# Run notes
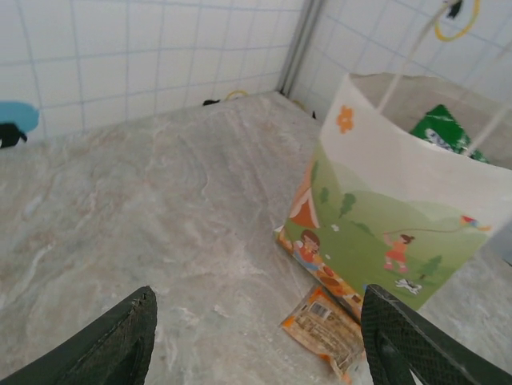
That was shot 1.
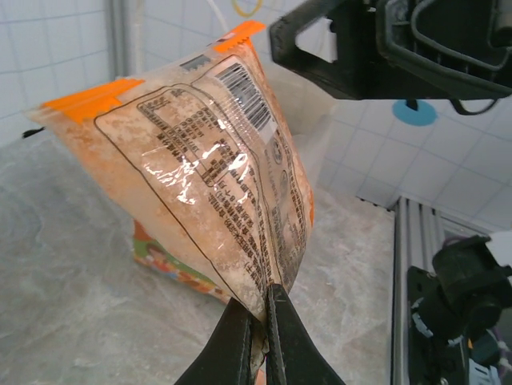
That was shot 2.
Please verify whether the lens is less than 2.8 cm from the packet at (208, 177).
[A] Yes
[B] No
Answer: B
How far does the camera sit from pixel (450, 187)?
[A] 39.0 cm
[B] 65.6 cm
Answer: B
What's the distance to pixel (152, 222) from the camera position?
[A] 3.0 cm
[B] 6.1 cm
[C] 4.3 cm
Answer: B
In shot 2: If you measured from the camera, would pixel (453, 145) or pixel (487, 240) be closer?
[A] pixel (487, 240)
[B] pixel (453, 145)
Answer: A
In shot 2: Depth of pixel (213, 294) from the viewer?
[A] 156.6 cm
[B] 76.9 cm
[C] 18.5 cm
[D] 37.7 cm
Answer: D
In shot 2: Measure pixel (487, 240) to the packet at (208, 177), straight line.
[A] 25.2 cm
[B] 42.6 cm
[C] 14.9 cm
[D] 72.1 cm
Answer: B
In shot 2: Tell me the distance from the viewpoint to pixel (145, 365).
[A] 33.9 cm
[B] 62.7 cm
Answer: A
